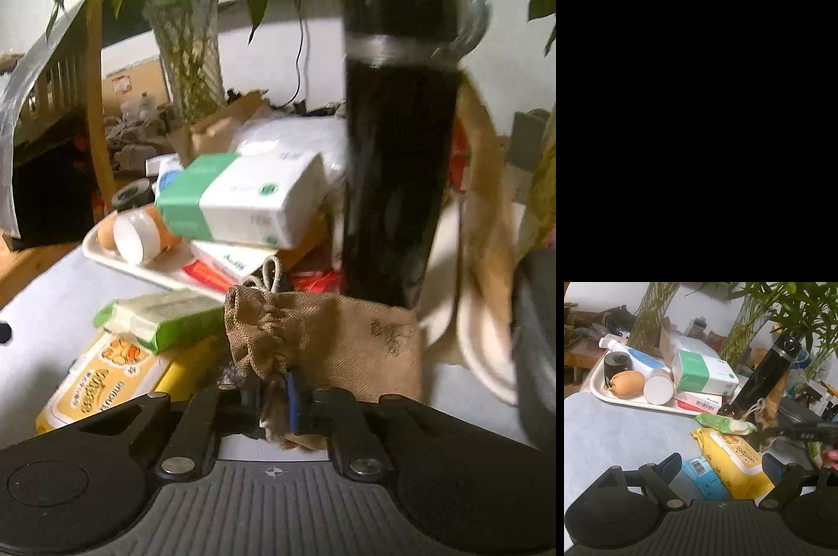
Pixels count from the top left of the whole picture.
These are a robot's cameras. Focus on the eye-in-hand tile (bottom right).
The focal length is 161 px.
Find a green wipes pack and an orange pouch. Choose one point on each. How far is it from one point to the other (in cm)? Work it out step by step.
Green wipes pack: at (725, 423), depth: about 24.2 cm
Orange pouch: at (625, 383), depth: about 23.4 cm
Offset in the image plane: about 18.3 cm
Depth offset = 24.2 - 23.4 = 0.8 cm
Total distance = sqrt(offset in the image plane^2 + depth offset^2) = sqrt(18.3^2 + 0.8^2) = 18.3 cm
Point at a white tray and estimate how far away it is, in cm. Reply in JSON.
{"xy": [615, 398], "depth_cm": 23.5}
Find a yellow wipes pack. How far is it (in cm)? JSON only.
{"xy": [734, 458], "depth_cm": 21.6}
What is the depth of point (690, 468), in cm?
21.8
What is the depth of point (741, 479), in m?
0.196
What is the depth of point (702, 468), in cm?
22.6
